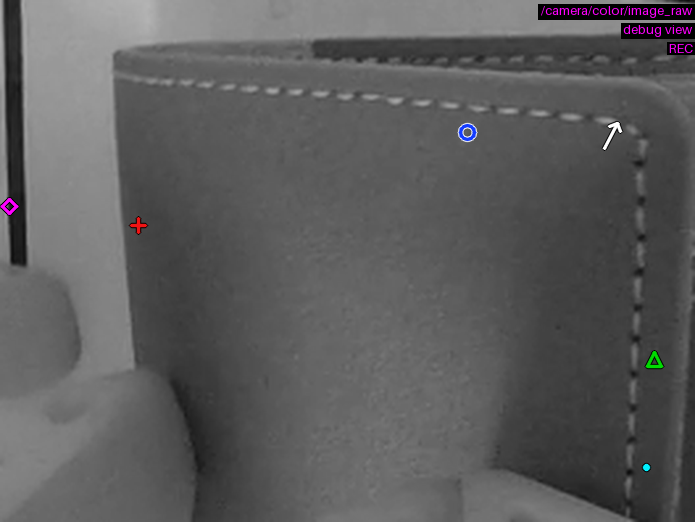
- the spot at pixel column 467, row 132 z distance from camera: 8.8 cm.
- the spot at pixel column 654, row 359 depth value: 8.3 cm.
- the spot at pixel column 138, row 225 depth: 12.3 cm.
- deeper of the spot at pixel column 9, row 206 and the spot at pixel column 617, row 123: The spot at pixel column 9, row 206.
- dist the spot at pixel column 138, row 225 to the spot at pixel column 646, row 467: 6.5 cm.
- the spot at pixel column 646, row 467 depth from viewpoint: 8.6 cm.
